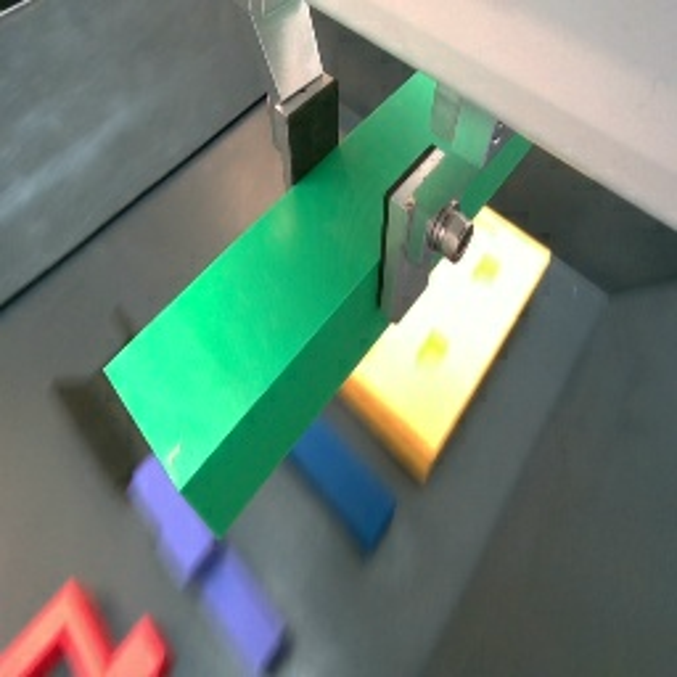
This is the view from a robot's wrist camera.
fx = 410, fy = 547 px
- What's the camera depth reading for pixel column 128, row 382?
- 4.6 inches.
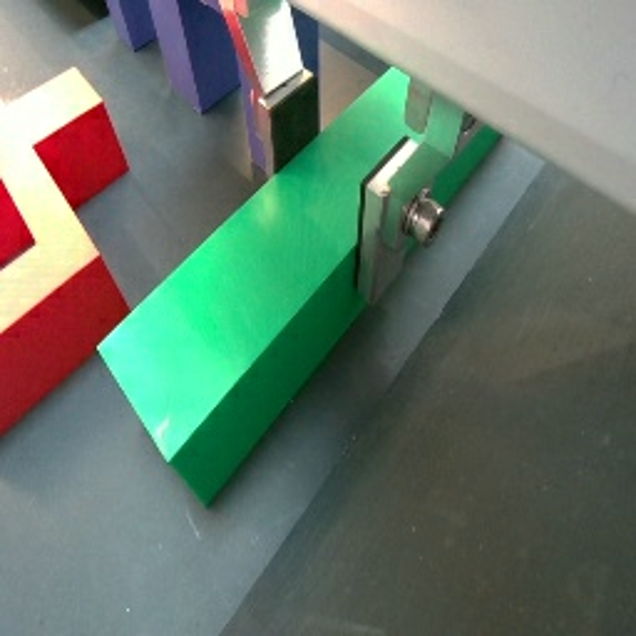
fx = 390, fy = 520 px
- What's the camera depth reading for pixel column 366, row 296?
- 5.6 inches.
